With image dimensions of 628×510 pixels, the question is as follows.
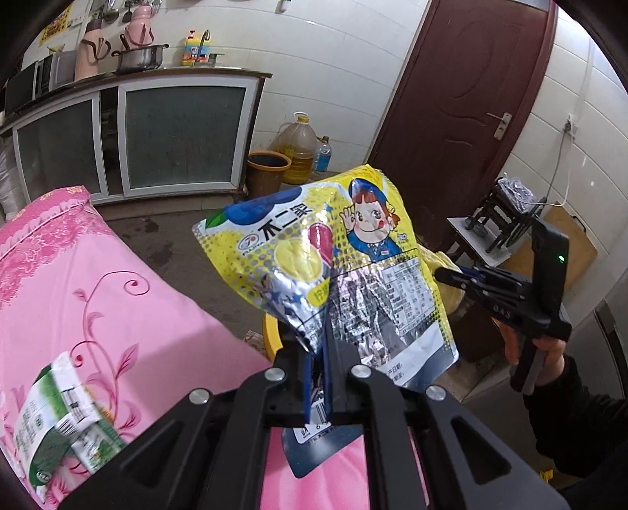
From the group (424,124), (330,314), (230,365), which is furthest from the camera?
(424,124)

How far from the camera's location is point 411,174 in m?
1.583

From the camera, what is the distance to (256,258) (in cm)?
9.7

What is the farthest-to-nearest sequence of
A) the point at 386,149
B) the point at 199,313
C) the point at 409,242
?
the point at 386,149
the point at 199,313
the point at 409,242

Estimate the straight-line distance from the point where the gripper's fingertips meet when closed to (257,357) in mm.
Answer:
130

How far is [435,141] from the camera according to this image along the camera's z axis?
4.355 feet

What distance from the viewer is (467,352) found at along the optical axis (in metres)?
0.998

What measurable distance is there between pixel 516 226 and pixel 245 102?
4.375ft

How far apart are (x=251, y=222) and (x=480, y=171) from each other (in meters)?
1.502

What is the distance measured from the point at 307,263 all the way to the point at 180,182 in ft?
3.867

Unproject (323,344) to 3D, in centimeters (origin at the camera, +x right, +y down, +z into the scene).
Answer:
(0.4, 3.2, 9.4)

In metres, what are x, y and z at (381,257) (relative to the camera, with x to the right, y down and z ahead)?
(0.038, -0.005, 0.134)

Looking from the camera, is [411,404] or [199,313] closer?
[411,404]

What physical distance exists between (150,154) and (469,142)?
172.3 centimetres

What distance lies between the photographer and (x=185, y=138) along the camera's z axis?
33.20 inches

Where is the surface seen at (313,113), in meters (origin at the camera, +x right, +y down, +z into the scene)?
(-0.001, -1.118, 1.507)

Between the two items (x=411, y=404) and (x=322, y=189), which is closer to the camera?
(x=411, y=404)

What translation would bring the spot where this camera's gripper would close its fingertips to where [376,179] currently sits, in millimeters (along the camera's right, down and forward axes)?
(42, -93, 19)

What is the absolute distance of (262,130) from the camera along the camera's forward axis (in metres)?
1.475

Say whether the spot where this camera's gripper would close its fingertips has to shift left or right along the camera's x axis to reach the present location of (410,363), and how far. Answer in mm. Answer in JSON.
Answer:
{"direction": "right", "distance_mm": 57}

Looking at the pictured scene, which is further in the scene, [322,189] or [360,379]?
[322,189]

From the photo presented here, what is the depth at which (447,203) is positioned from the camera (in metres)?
1.353

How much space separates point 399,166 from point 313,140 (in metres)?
0.699

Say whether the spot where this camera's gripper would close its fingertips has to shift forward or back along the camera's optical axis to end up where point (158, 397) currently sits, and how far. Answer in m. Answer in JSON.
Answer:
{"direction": "forward", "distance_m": 0.029}

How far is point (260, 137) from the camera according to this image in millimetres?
1510

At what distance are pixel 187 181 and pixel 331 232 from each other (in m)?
1.165

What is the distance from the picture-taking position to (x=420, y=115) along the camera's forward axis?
4.476 feet
